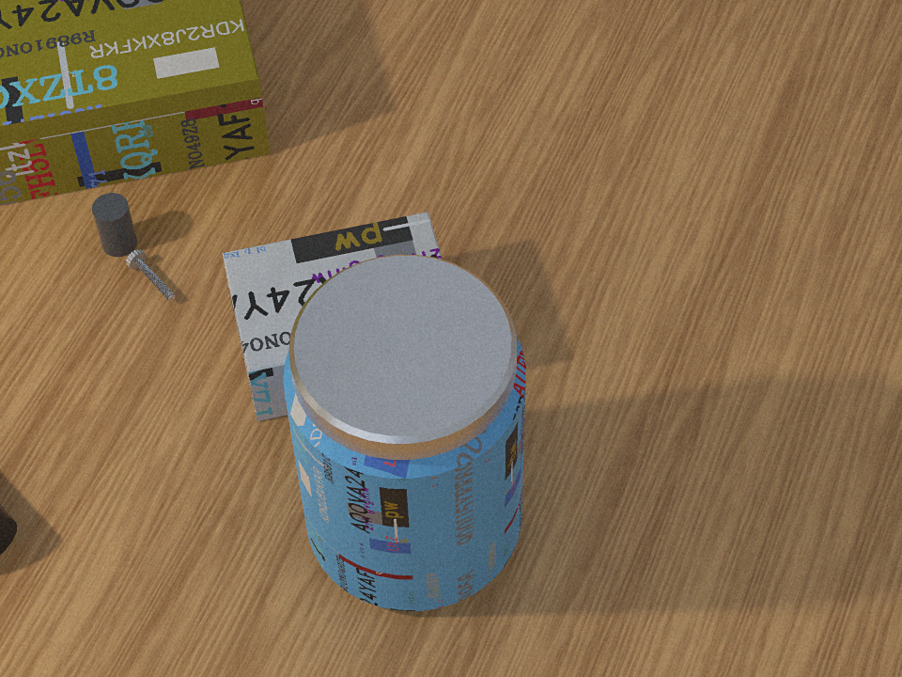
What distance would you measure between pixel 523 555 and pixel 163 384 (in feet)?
0.584

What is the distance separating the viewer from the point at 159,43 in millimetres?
872

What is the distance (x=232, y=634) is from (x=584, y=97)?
32.2 cm

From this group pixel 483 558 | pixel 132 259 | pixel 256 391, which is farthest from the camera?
pixel 132 259

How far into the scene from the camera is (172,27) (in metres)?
0.877

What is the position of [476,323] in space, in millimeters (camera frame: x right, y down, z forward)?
(9, -5, 687)

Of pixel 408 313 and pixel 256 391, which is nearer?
pixel 408 313

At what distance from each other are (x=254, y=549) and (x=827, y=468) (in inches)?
9.58

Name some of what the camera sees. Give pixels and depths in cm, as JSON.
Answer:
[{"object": "bolt", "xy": [140, 262], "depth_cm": 86.2}]

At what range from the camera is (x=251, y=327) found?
80.0 centimetres

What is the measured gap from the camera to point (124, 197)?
0.857m

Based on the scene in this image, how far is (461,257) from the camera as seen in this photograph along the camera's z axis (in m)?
0.869

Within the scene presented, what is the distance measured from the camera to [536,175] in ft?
2.936

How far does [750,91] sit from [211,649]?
37.9cm

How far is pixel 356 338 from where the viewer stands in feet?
2.246

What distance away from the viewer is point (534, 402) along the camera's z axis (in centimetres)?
82.4

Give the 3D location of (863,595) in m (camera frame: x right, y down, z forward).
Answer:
(0.167, 0.104, 0.769)

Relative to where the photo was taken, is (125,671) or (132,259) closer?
(125,671)
